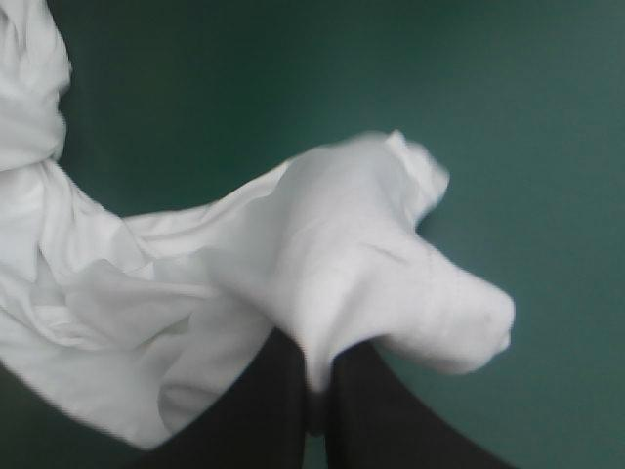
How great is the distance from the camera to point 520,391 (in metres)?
0.348

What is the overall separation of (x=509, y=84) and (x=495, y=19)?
61 mm

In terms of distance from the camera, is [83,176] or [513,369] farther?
[83,176]

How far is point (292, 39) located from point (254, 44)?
0.114ft

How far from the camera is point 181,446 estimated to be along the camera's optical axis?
6.3 cm

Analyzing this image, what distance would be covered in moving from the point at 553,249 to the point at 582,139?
0.093m

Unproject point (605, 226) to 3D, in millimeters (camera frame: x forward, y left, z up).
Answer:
(369, -223, -11)

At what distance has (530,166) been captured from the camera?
0.385 meters

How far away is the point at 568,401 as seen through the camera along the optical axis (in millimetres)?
343

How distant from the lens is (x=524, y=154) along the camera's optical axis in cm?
38.7

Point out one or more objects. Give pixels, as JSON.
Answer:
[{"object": "T-shirt", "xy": [333, 243]}]

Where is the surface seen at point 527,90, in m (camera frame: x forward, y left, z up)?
(0.399, -0.177, 0.100)

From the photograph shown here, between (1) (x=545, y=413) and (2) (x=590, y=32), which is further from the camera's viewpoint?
(2) (x=590, y=32)

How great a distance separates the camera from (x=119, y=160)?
16.54 inches

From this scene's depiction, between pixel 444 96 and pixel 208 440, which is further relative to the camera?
pixel 444 96

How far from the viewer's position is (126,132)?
0.427 meters

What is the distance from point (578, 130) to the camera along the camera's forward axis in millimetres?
387

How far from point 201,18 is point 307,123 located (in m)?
0.146
